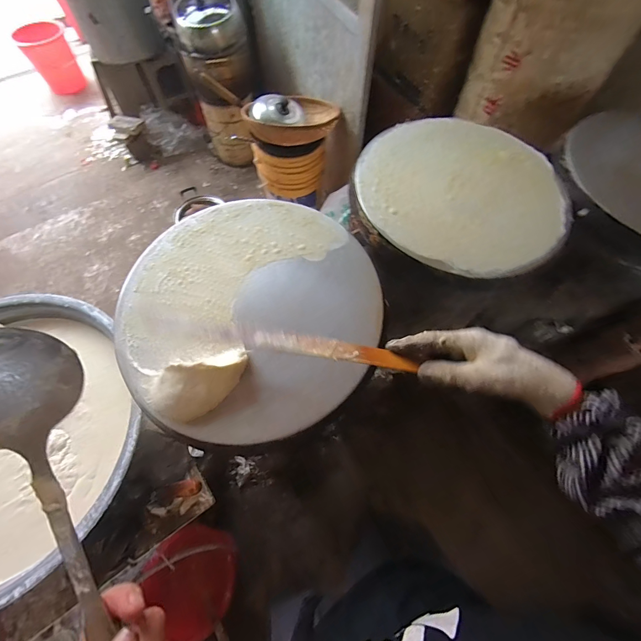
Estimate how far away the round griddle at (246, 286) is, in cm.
48.4
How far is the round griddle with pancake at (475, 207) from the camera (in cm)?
60.0
